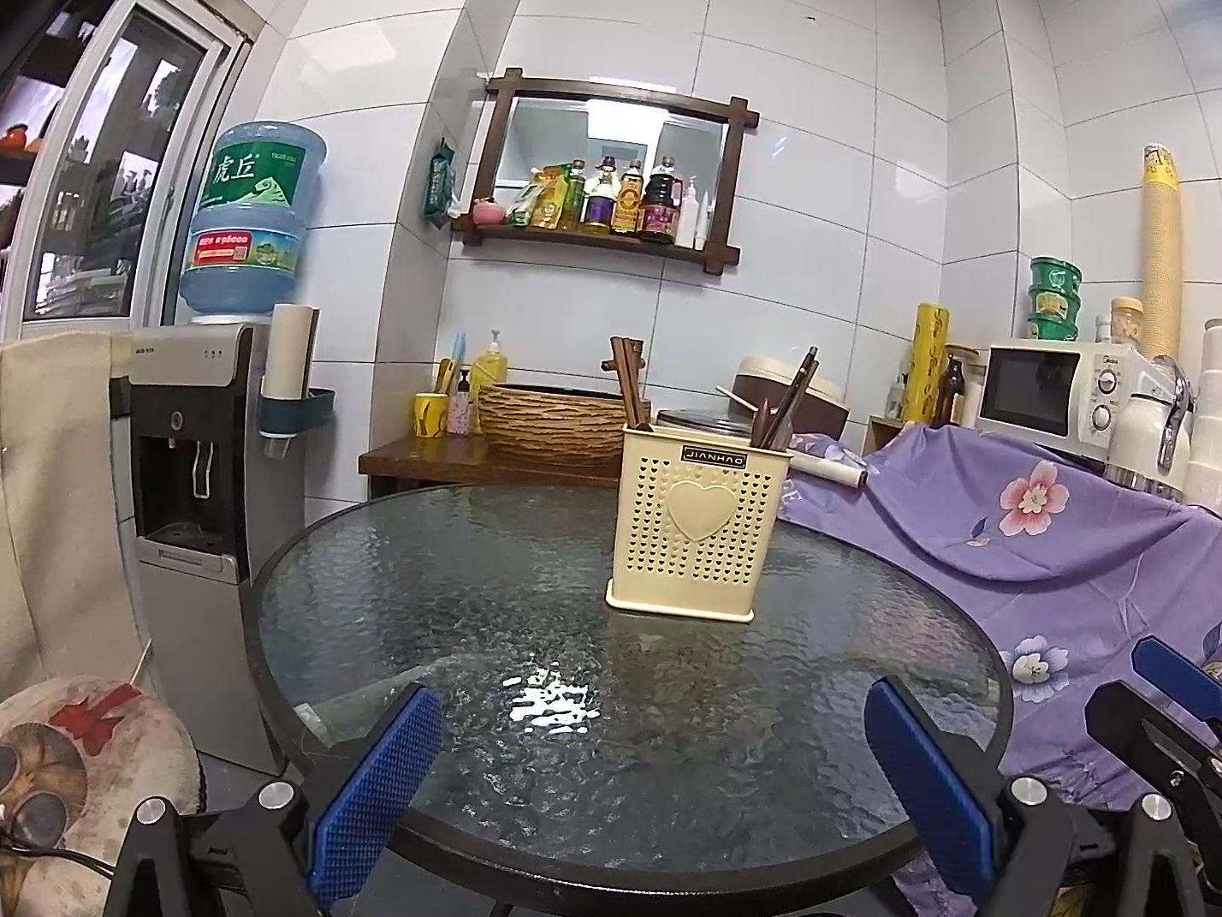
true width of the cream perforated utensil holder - 130 mm
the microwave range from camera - 869 mm
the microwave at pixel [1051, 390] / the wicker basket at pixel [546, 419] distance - 1075 mm
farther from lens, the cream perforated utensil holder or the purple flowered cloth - the purple flowered cloth
